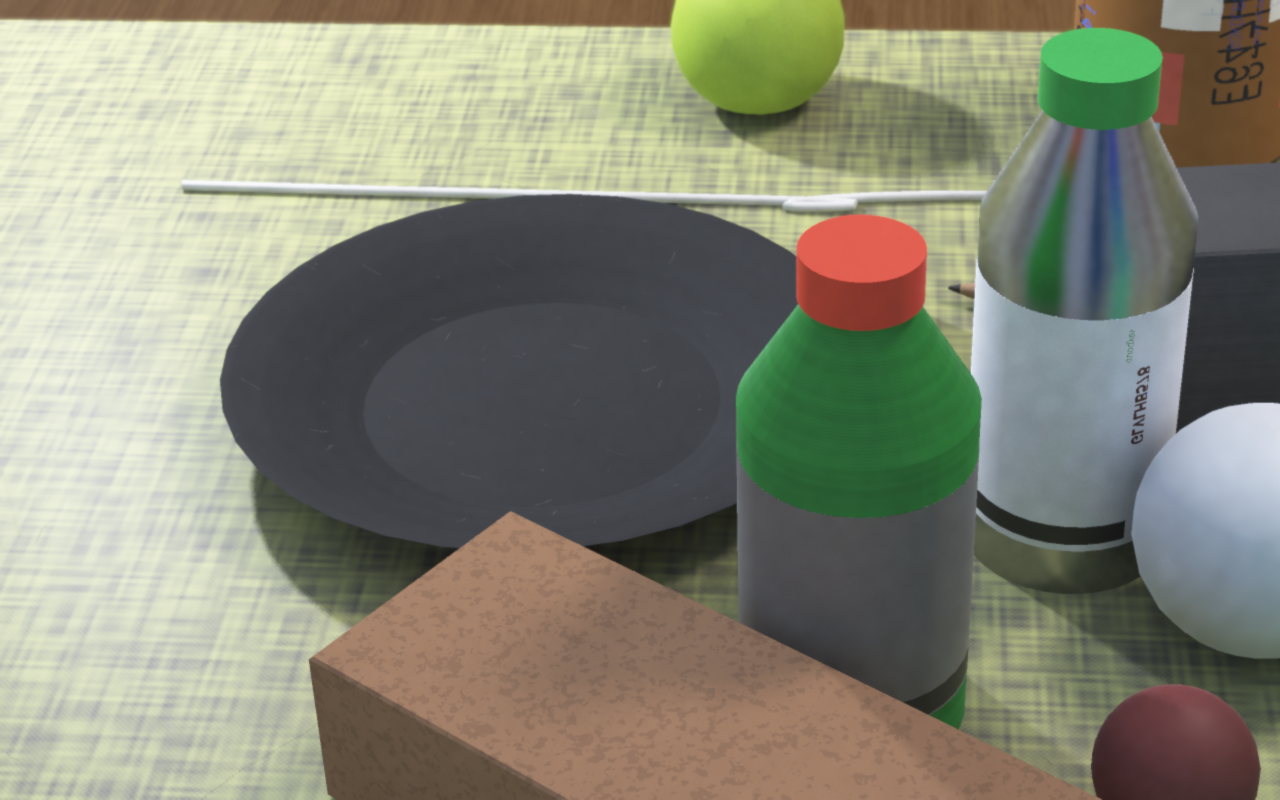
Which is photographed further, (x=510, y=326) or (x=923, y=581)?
(x=510, y=326)

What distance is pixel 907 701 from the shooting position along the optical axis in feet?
2.042

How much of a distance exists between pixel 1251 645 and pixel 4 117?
521 millimetres

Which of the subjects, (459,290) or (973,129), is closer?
(459,290)

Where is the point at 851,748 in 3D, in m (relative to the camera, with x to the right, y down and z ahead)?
(0.048, 0.080, 0.575)

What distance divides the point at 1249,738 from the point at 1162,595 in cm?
6.2

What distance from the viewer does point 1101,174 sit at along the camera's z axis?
24.69 inches

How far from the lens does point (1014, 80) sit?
93.7cm

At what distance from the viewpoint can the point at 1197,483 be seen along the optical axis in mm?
635

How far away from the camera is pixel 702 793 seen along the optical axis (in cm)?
56.4

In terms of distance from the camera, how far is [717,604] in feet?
2.269

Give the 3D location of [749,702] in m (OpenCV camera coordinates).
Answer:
(0.026, 0.071, 0.589)

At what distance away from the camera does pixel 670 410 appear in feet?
2.498

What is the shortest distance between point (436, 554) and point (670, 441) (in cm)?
8.2

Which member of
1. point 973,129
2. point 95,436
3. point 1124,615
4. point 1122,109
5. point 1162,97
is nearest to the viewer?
point 1122,109

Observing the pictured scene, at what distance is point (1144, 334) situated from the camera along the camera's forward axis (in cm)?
64.5

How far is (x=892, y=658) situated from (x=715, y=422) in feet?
0.520
